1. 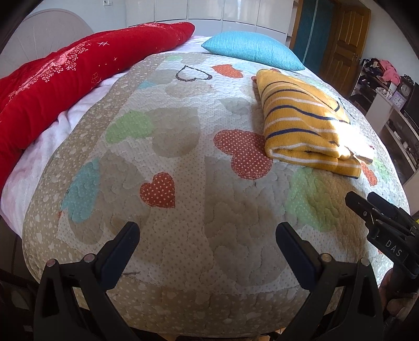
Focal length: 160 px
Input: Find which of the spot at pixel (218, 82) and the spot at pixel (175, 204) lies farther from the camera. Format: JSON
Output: {"result": "spot at pixel (218, 82)"}
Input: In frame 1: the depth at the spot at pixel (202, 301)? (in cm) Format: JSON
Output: {"result_cm": 11}
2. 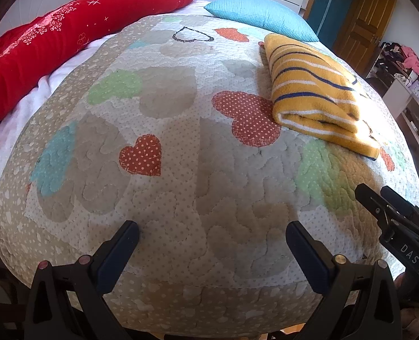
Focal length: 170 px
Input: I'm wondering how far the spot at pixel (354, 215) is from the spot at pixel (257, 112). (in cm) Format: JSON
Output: {"result_cm": 17}
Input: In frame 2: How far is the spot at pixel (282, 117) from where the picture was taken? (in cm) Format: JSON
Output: {"result_cm": 17}
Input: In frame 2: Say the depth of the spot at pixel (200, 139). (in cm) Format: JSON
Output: {"result_cm": 16}
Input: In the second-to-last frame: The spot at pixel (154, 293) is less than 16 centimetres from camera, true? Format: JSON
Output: {"result": true}
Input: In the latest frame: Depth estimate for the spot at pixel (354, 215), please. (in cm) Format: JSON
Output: {"result_cm": 13}
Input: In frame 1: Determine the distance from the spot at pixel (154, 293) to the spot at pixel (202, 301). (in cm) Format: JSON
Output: {"result_cm": 4}
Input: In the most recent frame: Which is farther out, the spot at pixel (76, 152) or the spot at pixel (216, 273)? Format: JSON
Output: {"result": "spot at pixel (76, 152)"}
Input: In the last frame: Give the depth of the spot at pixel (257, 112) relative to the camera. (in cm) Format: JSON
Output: {"result_cm": 19}
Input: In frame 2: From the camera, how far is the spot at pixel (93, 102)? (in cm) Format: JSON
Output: {"result_cm": 17}
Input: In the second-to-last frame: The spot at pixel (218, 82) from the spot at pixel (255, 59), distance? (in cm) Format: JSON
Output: {"result_cm": 32}
